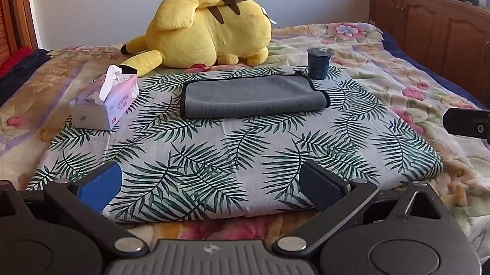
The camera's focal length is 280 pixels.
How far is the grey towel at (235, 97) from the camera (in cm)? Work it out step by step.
Actual size ≈ 27.9 cm
Endpoints: (181, 101), (324, 91)
Apparent size = √((324 - 181)² + (101 - 91)²) = 143 px
Depth = focal length · actual size / apparent size = 280 · 27.9 / 143 = 54.6 cm
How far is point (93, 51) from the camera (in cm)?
96.6
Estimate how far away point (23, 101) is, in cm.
57.4
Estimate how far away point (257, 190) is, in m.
0.326
